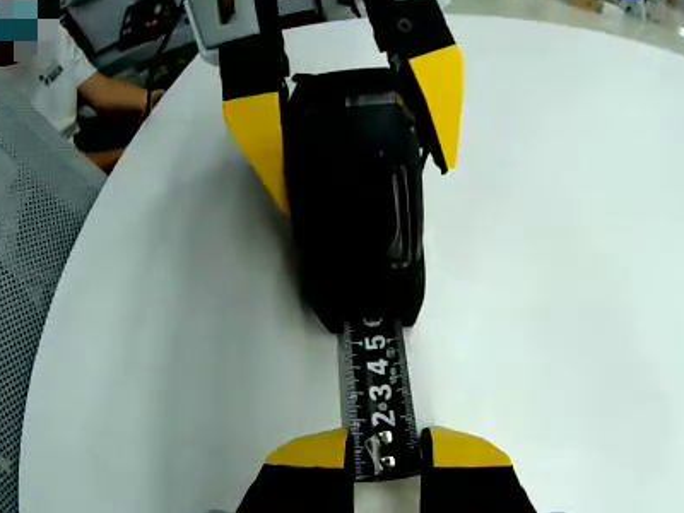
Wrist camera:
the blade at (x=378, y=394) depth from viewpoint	11.7 cm
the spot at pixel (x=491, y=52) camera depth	28.0 cm
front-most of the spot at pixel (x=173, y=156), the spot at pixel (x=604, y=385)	the spot at pixel (x=604, y=385)
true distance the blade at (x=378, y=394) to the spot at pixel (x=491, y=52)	31.6 cm
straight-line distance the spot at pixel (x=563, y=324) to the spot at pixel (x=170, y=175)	25.1 cm
